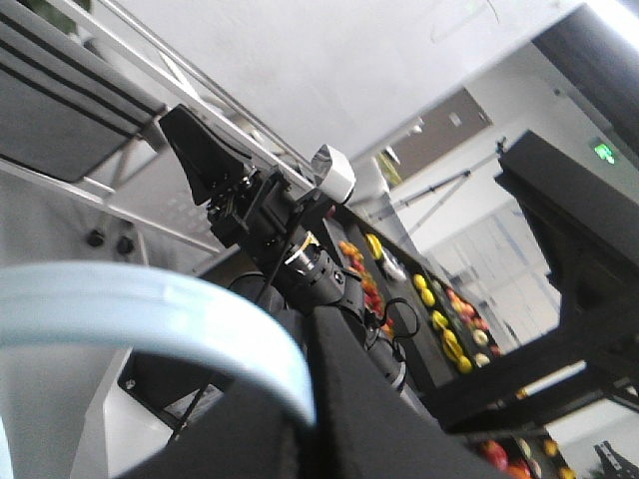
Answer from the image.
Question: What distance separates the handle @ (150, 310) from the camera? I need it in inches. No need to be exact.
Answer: Its depth is about 3 inches.

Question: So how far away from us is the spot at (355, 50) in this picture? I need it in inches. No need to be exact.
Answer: Its depth is about 43 inches.

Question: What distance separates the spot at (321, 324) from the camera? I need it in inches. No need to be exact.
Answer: The camera is 4 inches from the spot at (321, 324).

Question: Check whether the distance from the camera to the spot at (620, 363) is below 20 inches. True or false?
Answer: false

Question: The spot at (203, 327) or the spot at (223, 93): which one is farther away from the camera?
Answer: The spot at (223, 93) is further.

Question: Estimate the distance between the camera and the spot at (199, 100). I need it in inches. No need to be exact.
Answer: Somewhere near 41 inches.

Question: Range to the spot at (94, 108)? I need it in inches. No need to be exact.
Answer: Approximately 39 inches.

